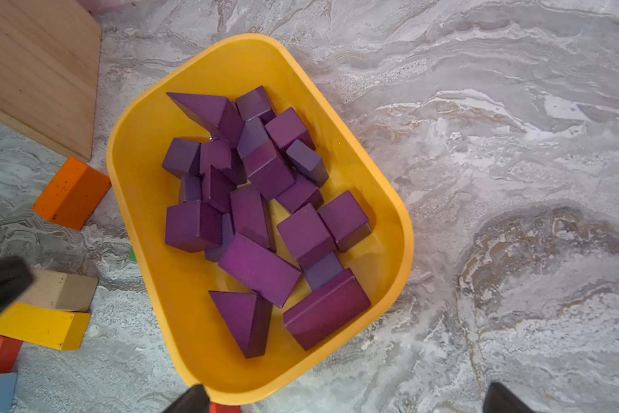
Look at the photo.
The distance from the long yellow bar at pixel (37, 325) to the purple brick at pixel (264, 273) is 22cm.
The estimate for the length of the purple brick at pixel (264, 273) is 6cm.
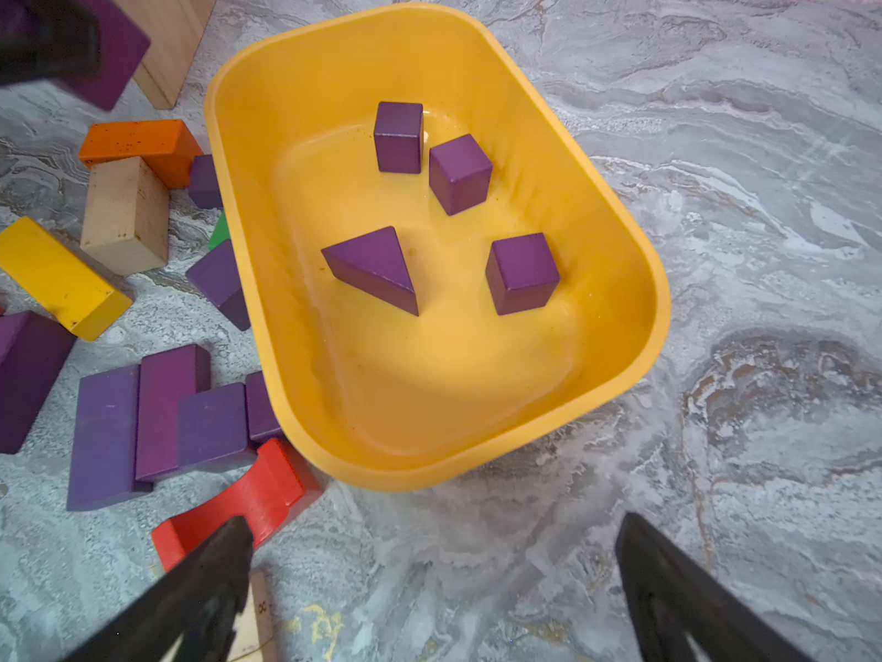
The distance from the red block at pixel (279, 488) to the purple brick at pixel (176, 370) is 9cm.
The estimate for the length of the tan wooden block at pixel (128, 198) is 7cm.
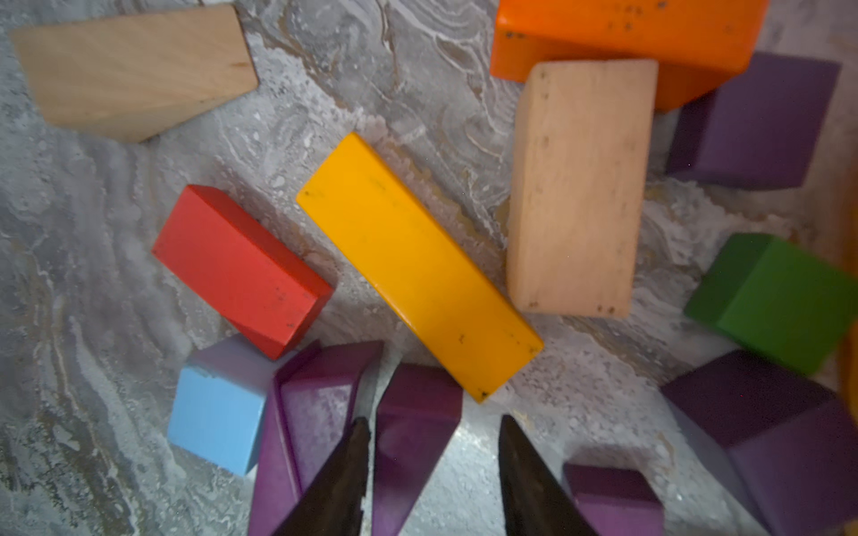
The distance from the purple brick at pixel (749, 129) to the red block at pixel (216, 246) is 17cm.
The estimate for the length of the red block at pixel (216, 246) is 6cm.
